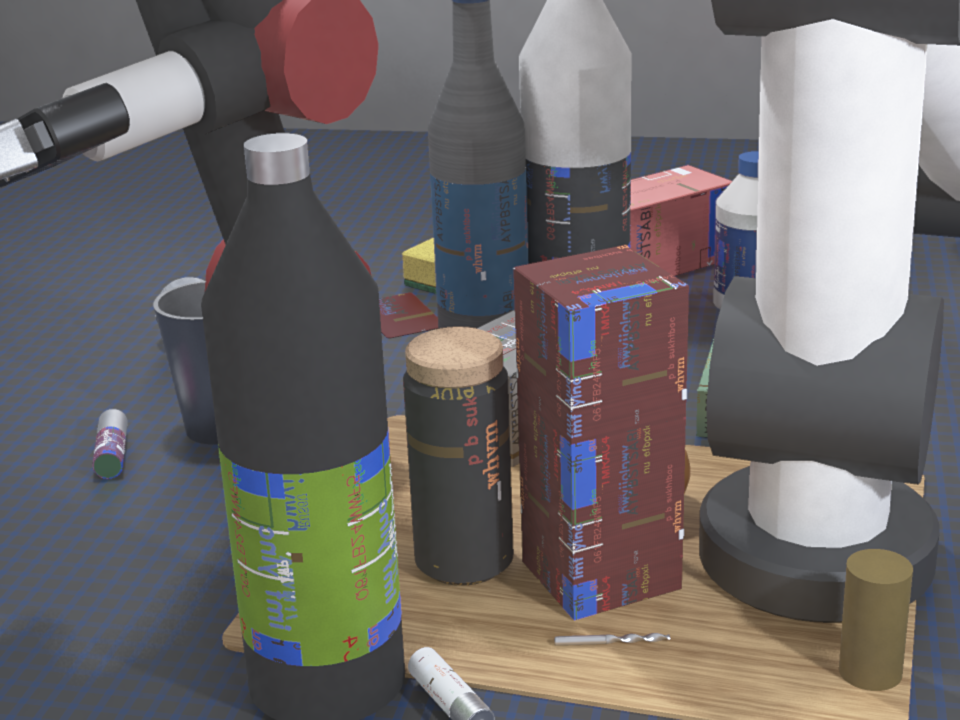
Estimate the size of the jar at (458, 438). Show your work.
Real span ≈ 15.7 cm
Edge pixels: (452, 327), (468, 584)
Apparent span = √((468 - 452)² + (584 - 327)²) = 257 px
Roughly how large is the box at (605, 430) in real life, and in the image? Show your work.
Real span ≈ 21.2 cm
Edge pixels: (600, 250), (610, 609)
Apparent span = √((610 - 600)² + (609 - 250)²) = 359 px
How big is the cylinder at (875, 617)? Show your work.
Real span ≈ 7.7 cm
Edge pixels: (870, 690), (881, 549)
Apparent span = √((881 - 870)² + (690 - 549)²) = 141 px
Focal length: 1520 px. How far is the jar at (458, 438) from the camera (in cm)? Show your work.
Depth = focal length · real span / apparent span = 1520 · 15.7 / 257 = 92.9 cm
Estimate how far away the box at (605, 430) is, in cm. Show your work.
Depth = focal length · real span / apparent span = 1520 · 21.2 / 359 = 89.8 cm
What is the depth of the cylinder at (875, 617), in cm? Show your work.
Depth = focal length · real span / apparent span = 1520 · 7.7 / 141 = 83.0 cm
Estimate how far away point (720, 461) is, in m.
1.065
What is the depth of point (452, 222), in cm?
119.3
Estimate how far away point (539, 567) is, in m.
0.931
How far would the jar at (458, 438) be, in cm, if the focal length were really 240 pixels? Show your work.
Depth = focal length · real span / apparent span = 240 · 15.7 / 257 = 14.7 cm
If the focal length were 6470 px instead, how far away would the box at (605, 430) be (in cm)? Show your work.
Depth = focal length · real span / apparent span = 6470 · 21.2 / 359 = 382.1 cm
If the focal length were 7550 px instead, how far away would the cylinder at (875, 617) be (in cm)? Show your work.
Depth = focal length · real span / apparent span = 7550 · 7.7 / 141 = 412.3 cm
